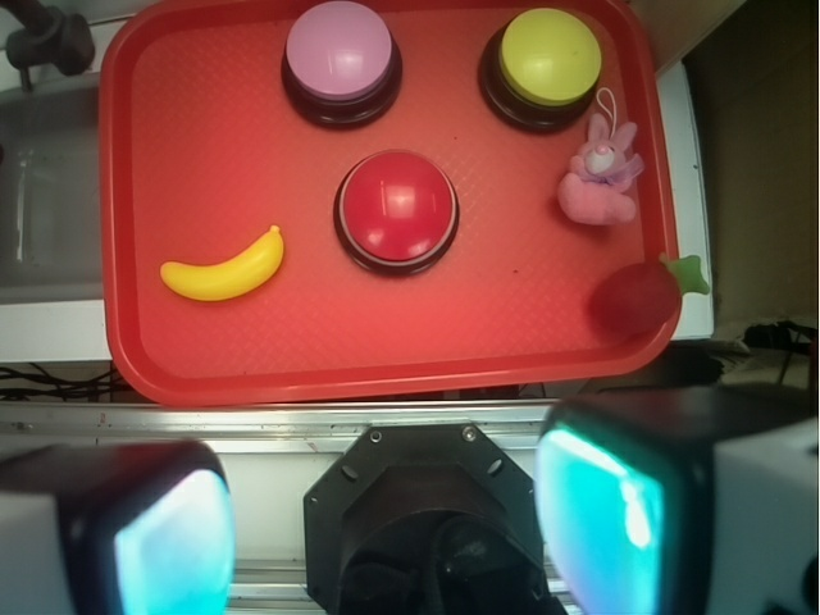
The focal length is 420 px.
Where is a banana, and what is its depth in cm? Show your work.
Position in the image: (226, 269)
Endpoints: (171, 289), (283, 251)
Span in pixels = √((283 - 171)² + (289 - 251)²) = 118 px
Actual span ≈ 8.2 cm
Depth = focal length · actual span / span in pixels = 420 · 8.2 / 118 = 29.2 cm
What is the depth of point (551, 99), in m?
0.277
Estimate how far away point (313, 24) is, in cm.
26.9
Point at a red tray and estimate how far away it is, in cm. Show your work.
Position in the image: (141, 372)
Endpoints: (102, 206), (669, 189)
Span in pixels = √((669 - 102)² + (206 - 189)²) = 567 px
Actual span ≈ 40.8 cm
Depth = focal length · actual span / span in pixels = 420 · 40.8 / 567 = 30.2 cm
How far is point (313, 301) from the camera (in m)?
0.298
